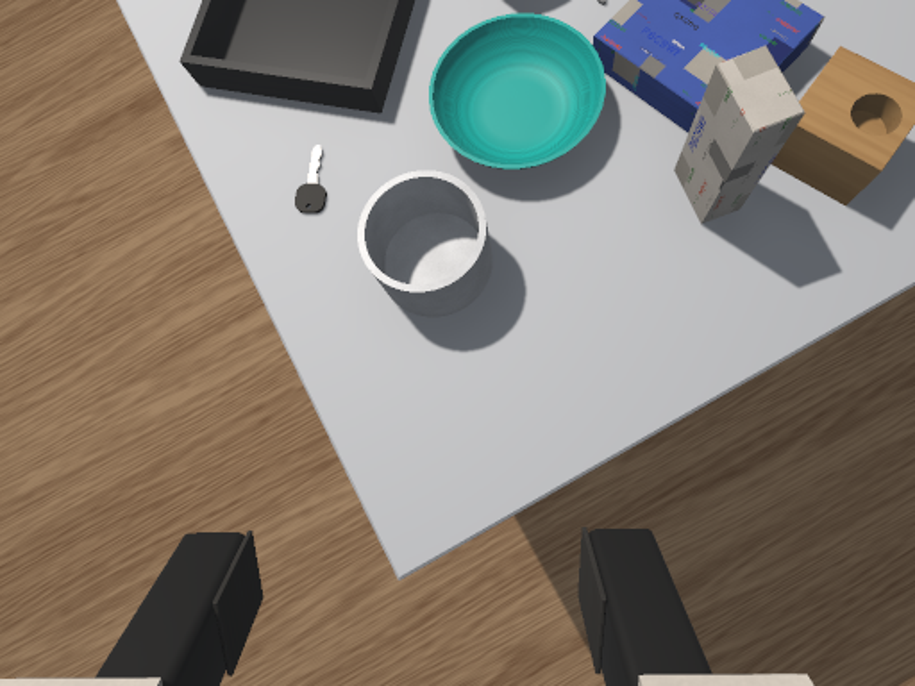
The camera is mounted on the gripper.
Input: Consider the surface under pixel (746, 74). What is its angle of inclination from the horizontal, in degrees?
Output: 0 deg
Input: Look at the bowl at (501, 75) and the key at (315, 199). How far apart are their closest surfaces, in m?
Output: 0.093 meters
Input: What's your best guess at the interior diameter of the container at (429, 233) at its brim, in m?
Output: 0.074 meters
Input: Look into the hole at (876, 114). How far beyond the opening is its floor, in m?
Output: 0.019 meters
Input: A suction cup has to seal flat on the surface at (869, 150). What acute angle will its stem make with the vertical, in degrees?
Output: 2 deg
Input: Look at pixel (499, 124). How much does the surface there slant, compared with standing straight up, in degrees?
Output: 90 deg
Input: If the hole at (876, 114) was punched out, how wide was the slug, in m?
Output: 0.029 meters
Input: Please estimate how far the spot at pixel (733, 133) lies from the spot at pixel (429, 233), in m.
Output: 0.208 meters
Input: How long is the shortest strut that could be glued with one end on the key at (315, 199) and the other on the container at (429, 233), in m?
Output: 0.056 meters
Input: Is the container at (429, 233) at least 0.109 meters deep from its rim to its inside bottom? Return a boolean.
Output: false
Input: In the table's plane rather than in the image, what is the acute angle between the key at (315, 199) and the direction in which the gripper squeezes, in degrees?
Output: 84 deg
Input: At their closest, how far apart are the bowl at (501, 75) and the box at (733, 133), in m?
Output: 0.060 meters
